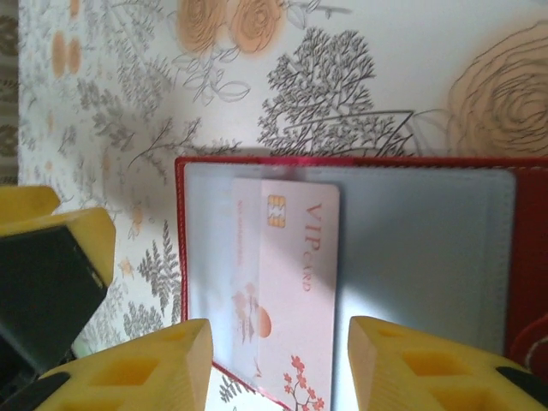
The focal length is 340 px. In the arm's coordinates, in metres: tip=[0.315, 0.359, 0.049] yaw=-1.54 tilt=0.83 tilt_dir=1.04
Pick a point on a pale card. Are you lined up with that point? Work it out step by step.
Pale card: pixel (287, 274)
Where the gripper would land if lowered vertically: (343, 302)
Offset right in the image: about -0.024 m
Offset up in the image: about 0.007 m
Image right, in the arm's axes = (cos(yaw), sin(yaw)) = (cos(-1.54), sin(-1.54)) = (0.031, -1.000)
Image up, in the arm's axes = (-sin(yaw), cos(yaw)) = (1.000, 0.031)
Move = offset right * image right + offset up * image up = -0.024 * (0.031, -1.000) + 0.007 * (1.000, 0.031) = (0.006, 0.024) m
New position = tip + move = (0.315, 0.359) + (0.006, 0.024) = (0.321, 0.383) m
Length of the move = sqrt(0.006^2 + 0.024^2) = 0.025 m
Lined up (within 0.02 m)? 0.025 >= 0.02, so no
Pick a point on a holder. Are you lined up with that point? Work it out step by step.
Holder: pixel (529, 257)
Where the gripper would land if lowered vertically: (343, 302)
Offset right in the image: about 0.053 m
Offset up in the image: about 0.021 m
Image right, in the arm's axes = (cos(yaw), sin(yaw)) = (cos(-1.54), sin(-1.54)) = (0.031, -1.000)
Image up, in the arm's axes = (-sin(yaw), cos(yaw)) = (1.000, 0.031)
Move = offset right * image right + offset up * image up = 0.053 * (0.031, -1.000) + 0.021 * (1.000, 0.031) = (0.023, -0.052) m
New position = tip + move = (0.315, 0.359) + (0.023, -0.052) = (0.338, 0.307) m
Length of the move = sqrt(0.023^2 + (-0.052)^2) = 0.057 m
Lined up (within 0.02 m)? 0.057 >= 0.02, so no
